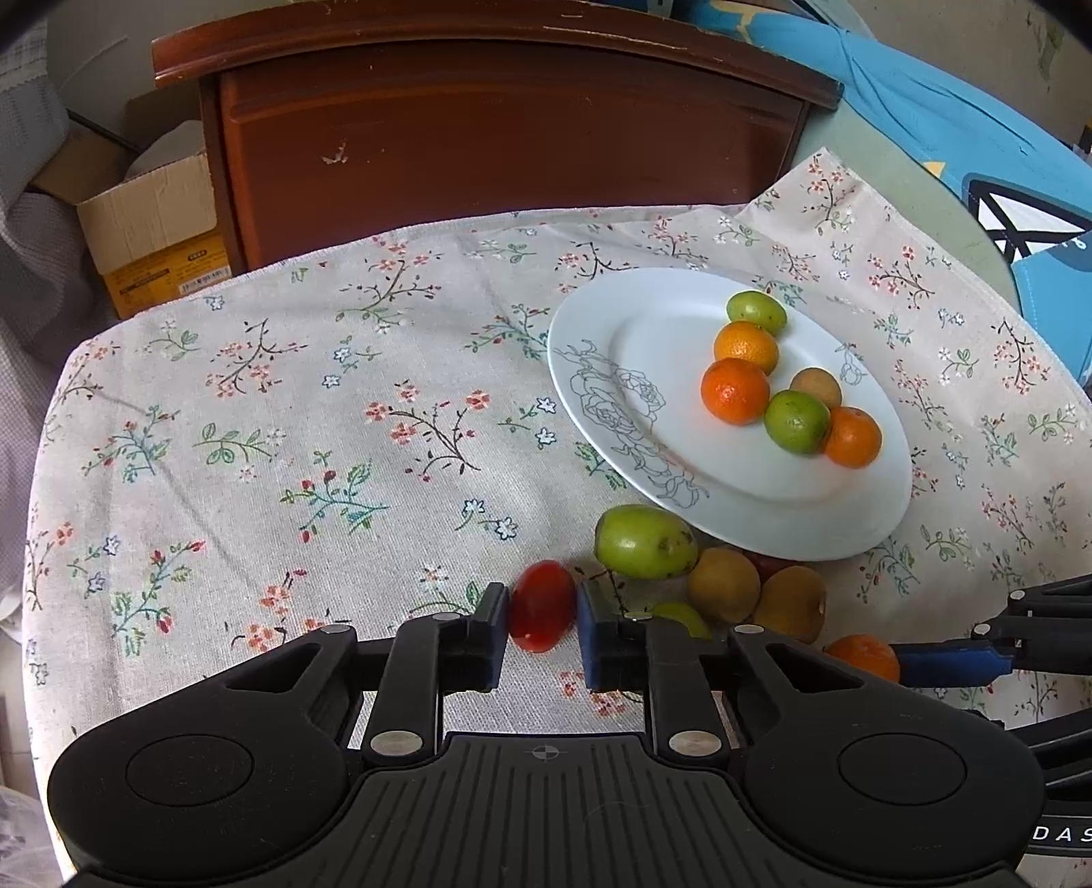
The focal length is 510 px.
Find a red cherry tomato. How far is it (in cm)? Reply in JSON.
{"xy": [543, 605], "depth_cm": 15.0}
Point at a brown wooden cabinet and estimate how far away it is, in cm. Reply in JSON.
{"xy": [506, 137], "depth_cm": 26.8}
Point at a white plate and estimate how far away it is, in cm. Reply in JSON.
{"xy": [683, 479], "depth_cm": 19.8}
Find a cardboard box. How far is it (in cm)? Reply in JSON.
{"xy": [154, 233], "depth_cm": 28.5}
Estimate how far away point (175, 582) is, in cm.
15.2
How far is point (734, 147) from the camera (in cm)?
33.6
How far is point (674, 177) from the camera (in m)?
0.344
